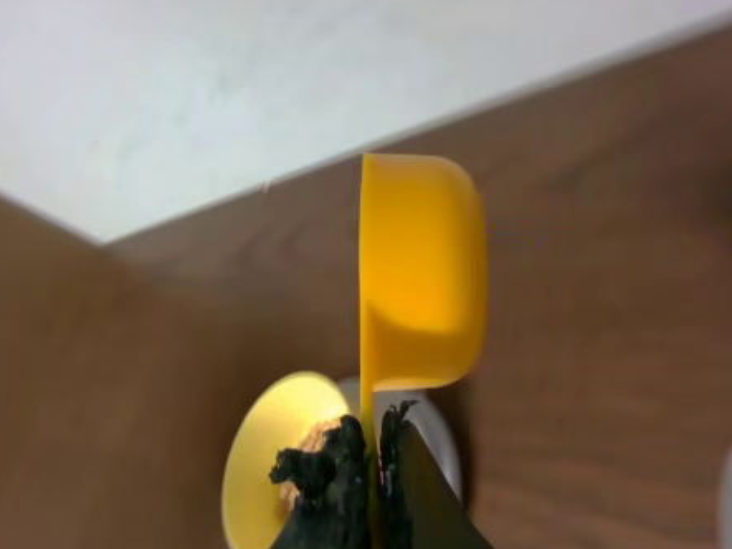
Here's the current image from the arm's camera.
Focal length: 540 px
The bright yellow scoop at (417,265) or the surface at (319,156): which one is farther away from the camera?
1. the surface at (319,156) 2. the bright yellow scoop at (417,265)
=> 1.
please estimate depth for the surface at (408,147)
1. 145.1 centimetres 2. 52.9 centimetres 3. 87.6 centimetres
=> 2.
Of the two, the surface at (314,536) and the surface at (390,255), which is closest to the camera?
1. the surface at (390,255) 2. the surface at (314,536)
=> 2.
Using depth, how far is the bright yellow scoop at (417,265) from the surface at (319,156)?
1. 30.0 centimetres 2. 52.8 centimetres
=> 2.
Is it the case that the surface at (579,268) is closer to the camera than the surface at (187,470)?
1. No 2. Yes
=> 2.
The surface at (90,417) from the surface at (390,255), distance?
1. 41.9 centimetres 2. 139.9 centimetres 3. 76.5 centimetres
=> 3.
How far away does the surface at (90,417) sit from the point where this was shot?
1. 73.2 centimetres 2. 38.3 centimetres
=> 1.
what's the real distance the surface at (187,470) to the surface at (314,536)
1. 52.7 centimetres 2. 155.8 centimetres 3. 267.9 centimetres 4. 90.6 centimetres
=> 1.
